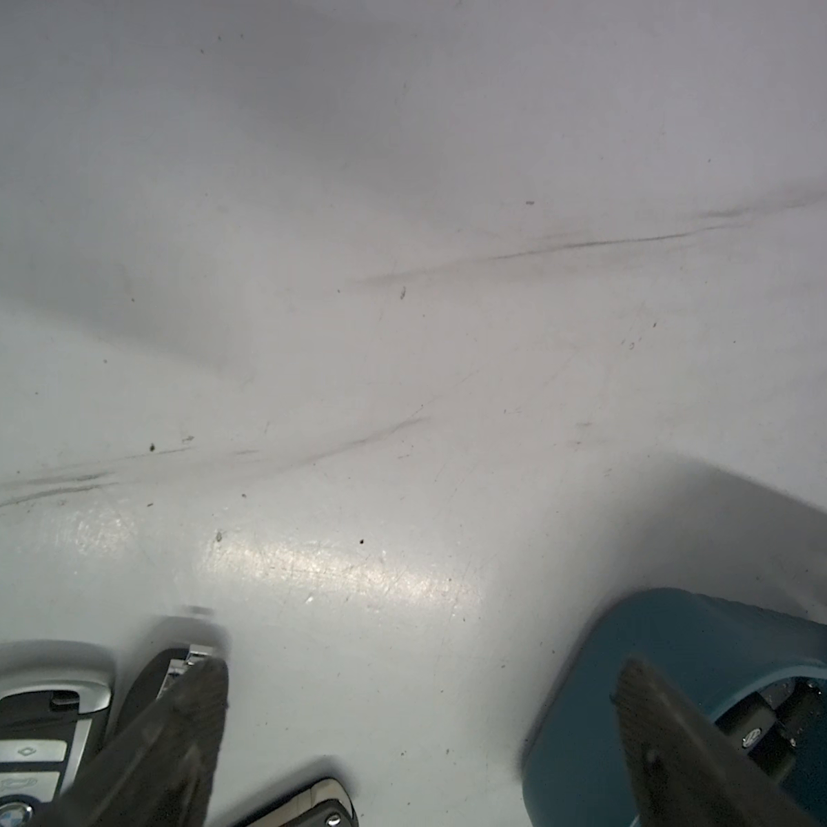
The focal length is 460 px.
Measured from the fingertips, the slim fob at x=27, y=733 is 5.4 inches away.
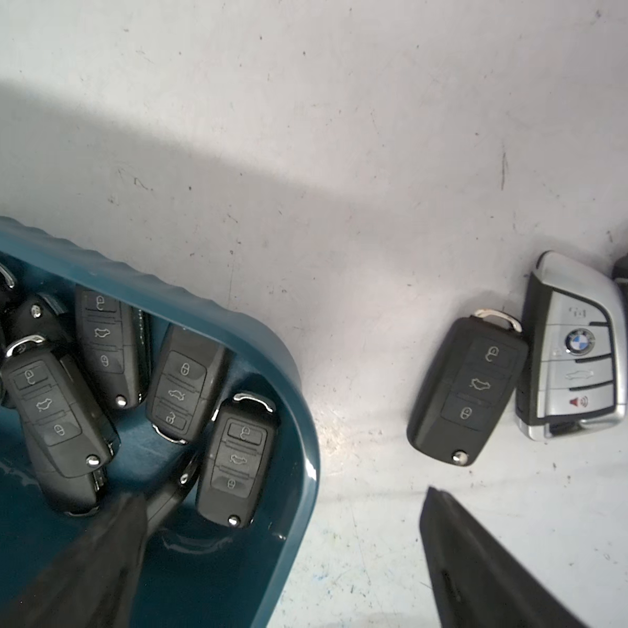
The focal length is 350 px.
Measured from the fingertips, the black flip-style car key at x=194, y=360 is 3.4 inches away.
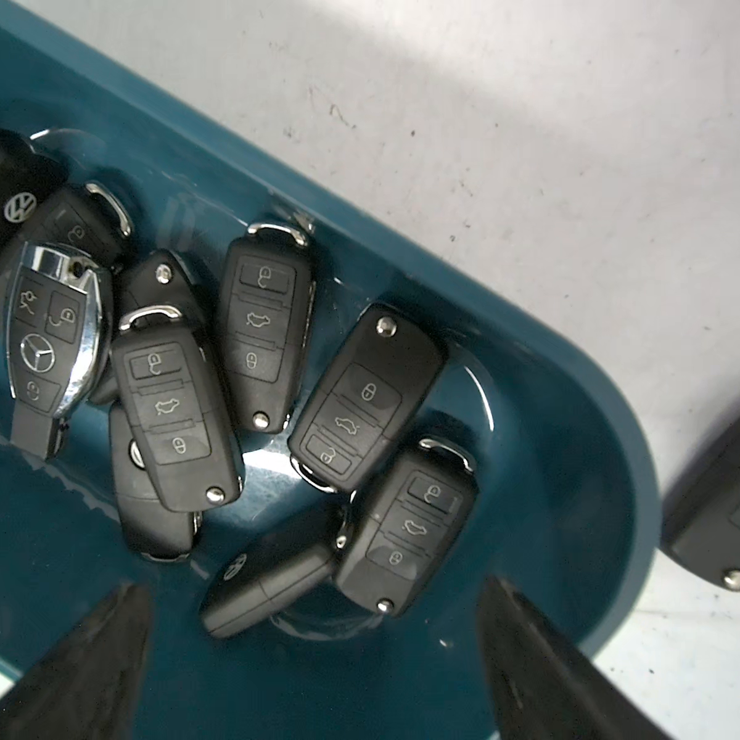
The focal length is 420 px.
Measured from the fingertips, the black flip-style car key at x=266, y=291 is 3.4 inches away.
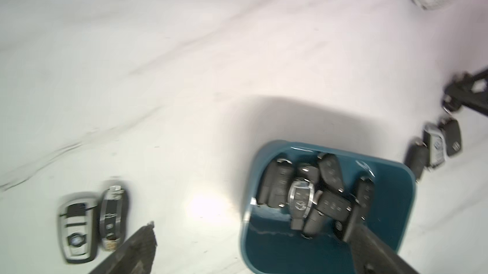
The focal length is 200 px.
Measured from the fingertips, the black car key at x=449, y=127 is 17.0 inches away.
